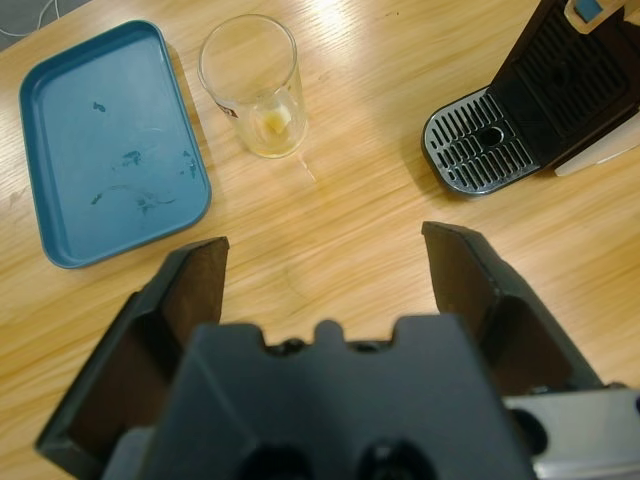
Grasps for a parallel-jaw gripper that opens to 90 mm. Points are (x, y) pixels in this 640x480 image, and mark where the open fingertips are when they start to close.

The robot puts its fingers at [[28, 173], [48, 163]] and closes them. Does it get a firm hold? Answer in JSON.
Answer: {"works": true}

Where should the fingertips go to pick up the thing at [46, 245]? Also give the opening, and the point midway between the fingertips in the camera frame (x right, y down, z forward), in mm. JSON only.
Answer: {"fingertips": [[160, 109], [203, 90]], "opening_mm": 47, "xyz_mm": [-143, -158, 293]}

